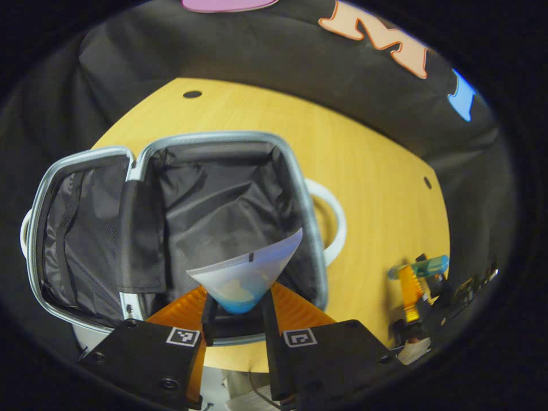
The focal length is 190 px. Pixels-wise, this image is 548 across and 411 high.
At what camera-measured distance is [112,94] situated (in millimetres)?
383

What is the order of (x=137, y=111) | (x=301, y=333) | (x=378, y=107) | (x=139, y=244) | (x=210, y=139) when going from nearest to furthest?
(x=301, y=333) < (x=139, y=244) < (x=210, y=139) < (x=137, y=111) < (x=378, y=107)

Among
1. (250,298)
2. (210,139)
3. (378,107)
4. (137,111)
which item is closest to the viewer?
(250,298)

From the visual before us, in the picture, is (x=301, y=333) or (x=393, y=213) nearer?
(x=301, y=333)

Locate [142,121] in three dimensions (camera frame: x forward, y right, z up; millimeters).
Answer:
(306, -297, 232)

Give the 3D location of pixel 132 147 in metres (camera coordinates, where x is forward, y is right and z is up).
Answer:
(0.270, -0.278, 0.139)

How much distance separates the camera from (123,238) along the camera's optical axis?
0.149m

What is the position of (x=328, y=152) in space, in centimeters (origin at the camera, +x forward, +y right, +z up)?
(38.1, 12.5, 13.3)

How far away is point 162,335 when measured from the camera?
47mm

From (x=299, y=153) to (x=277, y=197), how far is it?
139mm

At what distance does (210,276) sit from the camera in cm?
7.3

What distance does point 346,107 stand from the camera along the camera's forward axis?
45.5 cm

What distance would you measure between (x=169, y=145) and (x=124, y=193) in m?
0.103

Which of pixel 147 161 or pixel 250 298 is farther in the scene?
pixel 147 161

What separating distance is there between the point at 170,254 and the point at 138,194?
10.1 centimetres

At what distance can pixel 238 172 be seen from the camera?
0.924ft

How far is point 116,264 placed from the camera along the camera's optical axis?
0.446 feet

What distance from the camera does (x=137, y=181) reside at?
0.185m

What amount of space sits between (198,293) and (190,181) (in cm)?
20.3

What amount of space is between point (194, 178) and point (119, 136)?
10.11 inches

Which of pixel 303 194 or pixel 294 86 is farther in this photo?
pixel 294 86

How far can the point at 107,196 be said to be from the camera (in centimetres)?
19.0

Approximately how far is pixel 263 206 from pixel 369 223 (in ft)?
0.698
